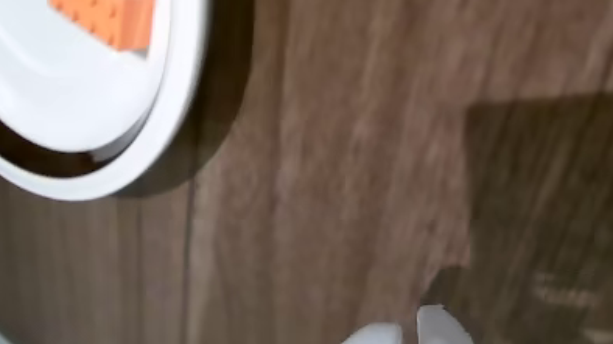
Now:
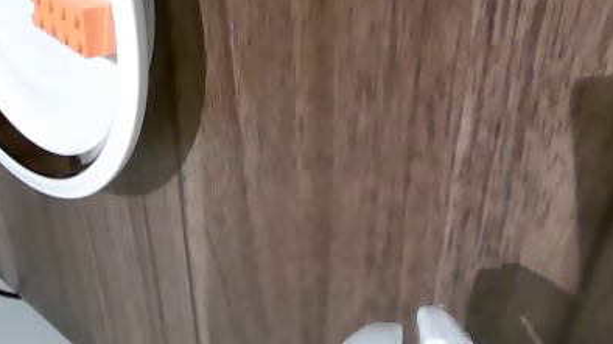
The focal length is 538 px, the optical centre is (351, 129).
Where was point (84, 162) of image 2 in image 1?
[92, 164]
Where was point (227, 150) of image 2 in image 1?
[260, 162]
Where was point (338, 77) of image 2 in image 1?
[415, 103]
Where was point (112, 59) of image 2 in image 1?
[141, 55]
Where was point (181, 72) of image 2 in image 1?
[217, 75]
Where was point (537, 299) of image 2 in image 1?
out of view
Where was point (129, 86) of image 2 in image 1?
[177, 88]
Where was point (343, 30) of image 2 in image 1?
[430, 57]
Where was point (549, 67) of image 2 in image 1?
out of view
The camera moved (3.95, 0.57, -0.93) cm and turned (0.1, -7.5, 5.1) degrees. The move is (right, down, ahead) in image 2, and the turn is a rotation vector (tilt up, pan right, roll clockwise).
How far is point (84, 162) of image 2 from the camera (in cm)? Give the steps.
Match in image 1: (92, 164)
Lens distortion: small
With the camera's turn undone = (92, 164) rotated by (-0.1, 7.5, -5.1) degrees = (178, 182)
Disparity in x = 178 - 84 = 94 px
Pixels from centre = 178 - 351 = -173 px
Depth = (focal length × move right - pixels from centre × move ahead) / disparity = (538 × 3.95 - (-173) × (-0.93)) / 94 = (2125.1 - 160.89) / 94 = 1964.21 / 94 = 20.9 cm
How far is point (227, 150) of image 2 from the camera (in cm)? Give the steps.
Match in image 1: (260, 162)
Lens distortion: small
With the camera's turn undone = (260, 162) rotated by (-0.1, 7.5, -5.1) degrees = (334, 167)
Disparity in x = 334 - 227 = 107 px
Pixels from centre = 334 - 351 = -17 px
Depth = (focal length × move right - pixels from centre × move ahead) / disparity = (538 × 3.95 - (-17) × (-0.93)) / 107 = (2125.1 - 15.81) / 107 = 2109.29 / 107 = 19.7 cm
